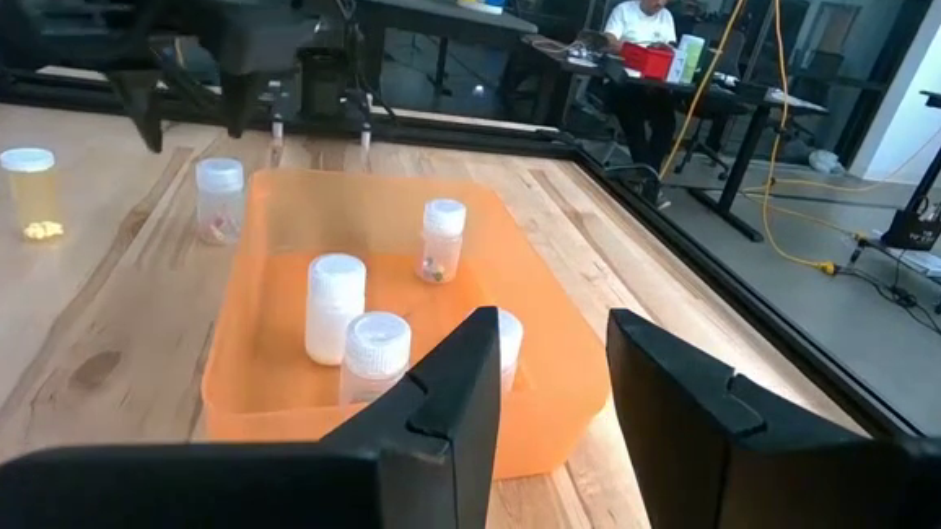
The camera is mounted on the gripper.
<question>left/right + up/down from the tool axis to the cap near (376, 358)
Use mm.</question>
<answer>74 mm left and 86 mm down should do it.</answer>
<question>Determine the left-right offset of the pill bottle near (336, 279) from the fingertips. Use mm.</question>
<answer>Looks like 108 mm left.</answer>
<question>To get my fingers lined up with the translucent bottle near (445, 210), which way and how far do I move sideways? Use mm.</question>
<answer>About 61 mm left.</answer>
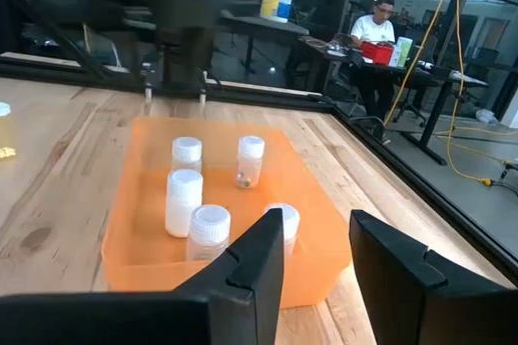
<question>left/right + up/down from the tool axis to the cap near (209, 229)
Use mm.</question>
<answer>72 mm left and 78 mm down should do it.</answer>
<question>Determine the left-right offset of the translucent bottle near (249, 144) from the fingertips. Use mm.</question>
<answer>Looks like 60 mm left.</answer>
